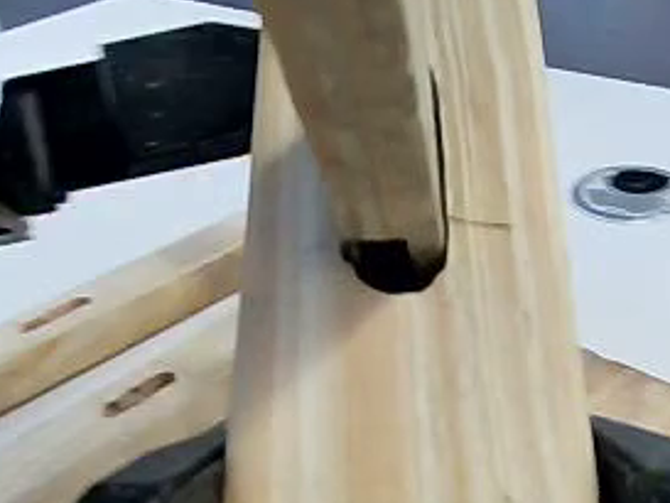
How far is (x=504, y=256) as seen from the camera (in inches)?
3.46

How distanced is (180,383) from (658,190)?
0.804 ft

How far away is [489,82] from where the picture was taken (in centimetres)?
10.7

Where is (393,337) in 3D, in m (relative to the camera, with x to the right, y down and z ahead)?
(0.007, 0.010, 0.083)

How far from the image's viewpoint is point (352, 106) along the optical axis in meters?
0.067

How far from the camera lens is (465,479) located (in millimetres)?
73

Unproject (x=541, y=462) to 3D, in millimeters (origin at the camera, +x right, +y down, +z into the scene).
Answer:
(21, 22, 73)

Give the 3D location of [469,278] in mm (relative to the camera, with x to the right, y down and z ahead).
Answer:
(16, 3, 86)

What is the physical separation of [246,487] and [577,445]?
0.036 metres

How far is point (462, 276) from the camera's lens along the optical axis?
86 millimetres

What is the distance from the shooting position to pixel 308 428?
0.266 ft

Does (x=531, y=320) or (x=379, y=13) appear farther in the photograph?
(x=531, y=320)

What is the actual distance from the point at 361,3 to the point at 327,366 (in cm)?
4.1

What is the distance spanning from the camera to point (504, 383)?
3.08 inches

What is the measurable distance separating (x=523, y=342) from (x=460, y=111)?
37 millimetres

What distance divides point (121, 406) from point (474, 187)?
19.6 centimetres

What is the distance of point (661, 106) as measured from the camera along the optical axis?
43.1 centimetres

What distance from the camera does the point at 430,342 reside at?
8.2 cm

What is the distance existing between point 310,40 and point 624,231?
30.3cm
